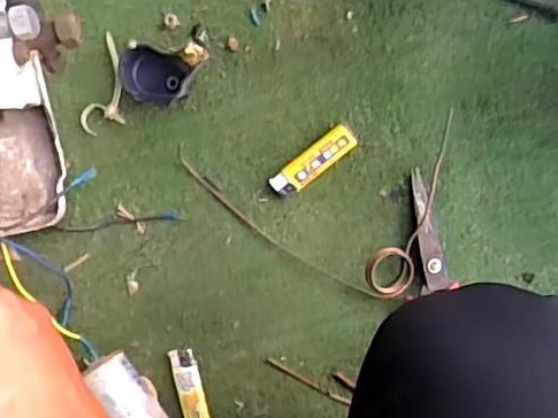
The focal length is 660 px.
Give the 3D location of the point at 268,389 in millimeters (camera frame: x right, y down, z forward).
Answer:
(-9, 163, 589)

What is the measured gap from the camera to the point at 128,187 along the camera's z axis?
1.991 ft

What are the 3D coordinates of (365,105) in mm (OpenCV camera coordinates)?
(75, -90, 576)

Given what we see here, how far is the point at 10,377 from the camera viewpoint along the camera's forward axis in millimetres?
268

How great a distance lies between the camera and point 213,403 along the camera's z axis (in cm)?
60.0

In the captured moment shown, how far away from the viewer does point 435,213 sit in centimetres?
58.4

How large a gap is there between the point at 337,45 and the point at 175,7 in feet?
0.478

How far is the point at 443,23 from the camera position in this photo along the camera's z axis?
561 mm

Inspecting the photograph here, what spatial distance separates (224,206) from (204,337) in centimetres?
12.1

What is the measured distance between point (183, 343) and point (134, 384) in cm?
5.6

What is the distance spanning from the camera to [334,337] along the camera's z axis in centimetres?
59.0

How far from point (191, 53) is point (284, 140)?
109 millimetres

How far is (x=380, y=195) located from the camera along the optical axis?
0.584 metres

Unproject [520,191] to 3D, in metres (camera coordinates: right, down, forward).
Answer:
(0.213, -0.016, 0.583)

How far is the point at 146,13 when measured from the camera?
0.586 meters

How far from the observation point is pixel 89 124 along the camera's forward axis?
1.977ft

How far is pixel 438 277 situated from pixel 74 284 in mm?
334

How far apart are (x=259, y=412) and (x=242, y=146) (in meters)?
0.242
